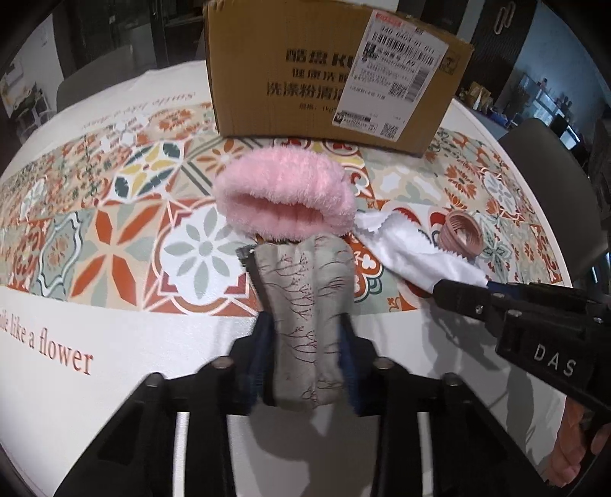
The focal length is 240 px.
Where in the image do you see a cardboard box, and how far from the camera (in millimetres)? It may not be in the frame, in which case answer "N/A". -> (328,69), 154 millimetres
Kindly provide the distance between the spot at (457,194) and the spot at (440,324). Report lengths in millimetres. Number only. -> 154
